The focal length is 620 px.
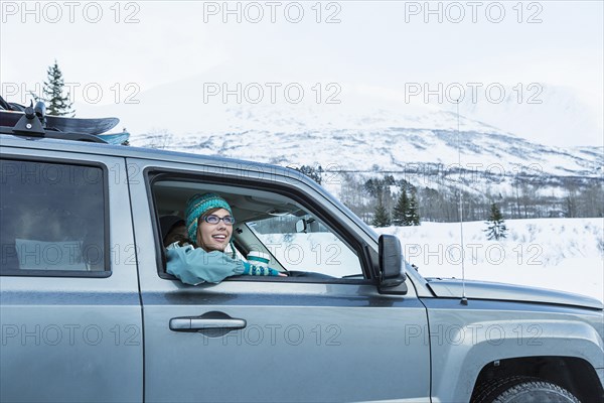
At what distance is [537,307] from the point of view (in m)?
3.20

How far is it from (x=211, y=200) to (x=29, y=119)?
2.95 feet

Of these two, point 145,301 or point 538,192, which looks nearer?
point 145,301

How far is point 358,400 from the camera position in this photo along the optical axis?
2.72 m

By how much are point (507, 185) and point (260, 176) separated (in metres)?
62.3

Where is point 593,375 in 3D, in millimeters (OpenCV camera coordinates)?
(1520, 906, 3209)

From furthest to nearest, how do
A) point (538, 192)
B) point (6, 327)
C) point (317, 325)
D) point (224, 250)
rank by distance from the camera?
point (538, 192)
point (224, 250)
point (317, 325)
point (6, 327)

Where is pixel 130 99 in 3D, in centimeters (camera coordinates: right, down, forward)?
(-328, -195, 1175)

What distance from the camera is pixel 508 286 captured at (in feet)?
11.0

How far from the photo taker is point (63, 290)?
7.82 ft

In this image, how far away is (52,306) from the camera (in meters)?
2.32

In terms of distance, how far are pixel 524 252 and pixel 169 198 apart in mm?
19972

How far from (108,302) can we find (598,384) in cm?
251

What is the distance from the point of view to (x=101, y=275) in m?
2.46

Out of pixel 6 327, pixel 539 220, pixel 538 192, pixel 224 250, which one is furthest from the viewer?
pixel 538 192

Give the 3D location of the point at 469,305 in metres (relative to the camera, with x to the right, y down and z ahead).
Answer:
(0.84, 0.52, 3.08)

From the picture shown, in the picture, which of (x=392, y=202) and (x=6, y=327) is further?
(x=392, y=202)

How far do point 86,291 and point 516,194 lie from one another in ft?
158

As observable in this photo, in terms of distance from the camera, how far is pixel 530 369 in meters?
3.31

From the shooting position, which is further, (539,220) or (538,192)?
(538,192)

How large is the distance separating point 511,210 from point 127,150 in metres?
40.2

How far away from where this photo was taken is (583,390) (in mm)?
3309

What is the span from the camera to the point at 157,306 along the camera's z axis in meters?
2.47
